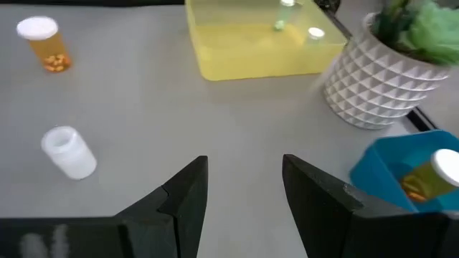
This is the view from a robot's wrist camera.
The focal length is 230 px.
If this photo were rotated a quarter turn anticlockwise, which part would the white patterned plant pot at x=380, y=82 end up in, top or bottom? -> Top.
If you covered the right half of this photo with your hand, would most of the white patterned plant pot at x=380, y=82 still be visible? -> No.
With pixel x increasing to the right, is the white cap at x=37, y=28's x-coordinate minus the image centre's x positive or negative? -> Negative.
